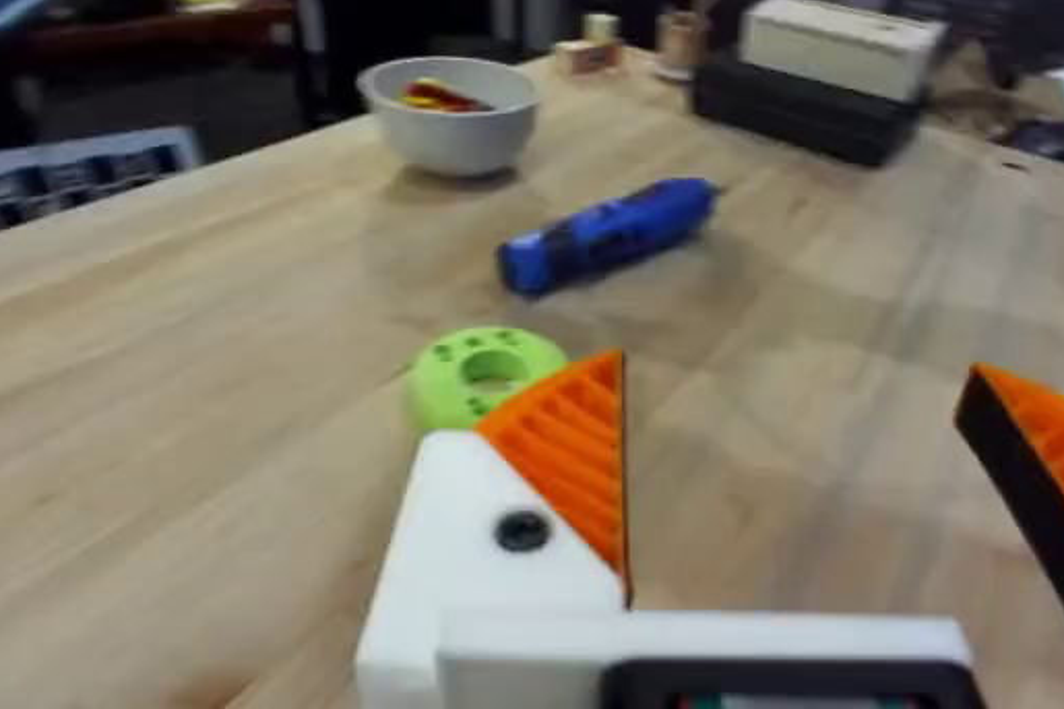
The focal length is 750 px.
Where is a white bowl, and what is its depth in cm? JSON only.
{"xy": [467, 143], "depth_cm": 60.5}
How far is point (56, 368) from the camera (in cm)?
41.2
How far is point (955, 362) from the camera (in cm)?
51.0
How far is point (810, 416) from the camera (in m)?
0.446
